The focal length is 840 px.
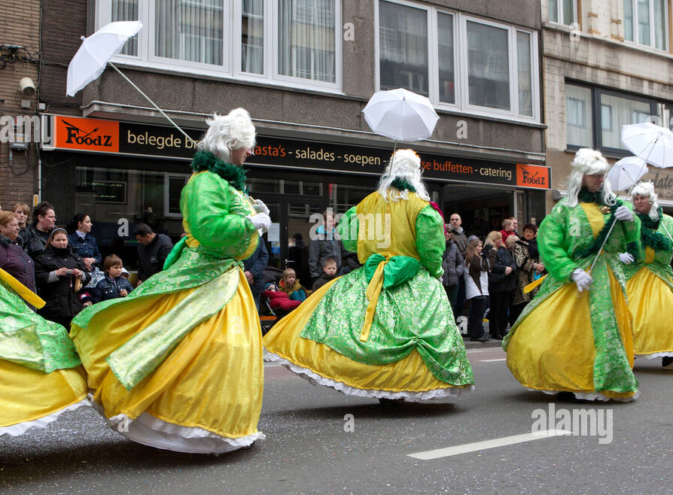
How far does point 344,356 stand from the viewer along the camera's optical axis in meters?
6.03

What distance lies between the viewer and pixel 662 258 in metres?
9.02

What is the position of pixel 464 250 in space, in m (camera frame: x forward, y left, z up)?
(13.14, -2.01, -0.04)

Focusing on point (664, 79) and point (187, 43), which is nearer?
point (187, 43)

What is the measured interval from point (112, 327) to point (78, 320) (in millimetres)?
203

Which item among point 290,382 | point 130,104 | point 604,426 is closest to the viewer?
point 604,426

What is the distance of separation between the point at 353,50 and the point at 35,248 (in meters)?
8.54

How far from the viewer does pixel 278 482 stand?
4.20 metres

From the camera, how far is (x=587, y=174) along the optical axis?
22.6ft

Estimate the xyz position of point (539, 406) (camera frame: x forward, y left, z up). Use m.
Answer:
(6.54, -1.59, -1.24)

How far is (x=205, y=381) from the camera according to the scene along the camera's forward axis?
4472mm

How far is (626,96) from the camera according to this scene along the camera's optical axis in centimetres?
2162

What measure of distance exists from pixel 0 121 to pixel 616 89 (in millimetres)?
15019

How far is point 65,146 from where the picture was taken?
1257 cm

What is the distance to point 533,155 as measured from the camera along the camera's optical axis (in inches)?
735

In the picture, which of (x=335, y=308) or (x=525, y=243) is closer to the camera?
(x=335, y=308)

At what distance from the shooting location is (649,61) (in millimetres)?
21904

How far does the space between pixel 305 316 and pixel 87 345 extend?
83.1 inches

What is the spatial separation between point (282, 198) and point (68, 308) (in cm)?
633

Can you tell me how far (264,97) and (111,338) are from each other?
10.6m

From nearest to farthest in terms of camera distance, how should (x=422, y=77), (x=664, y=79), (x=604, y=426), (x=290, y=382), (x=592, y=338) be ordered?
(x=604, y=426), (x=592, y=338), (x=290, y=382), (x=422, y=77), (x=664, y=79)

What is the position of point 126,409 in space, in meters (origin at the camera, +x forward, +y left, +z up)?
(4.42, 1.10, -0.85)

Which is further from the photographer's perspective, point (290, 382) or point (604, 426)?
point (290, 382)
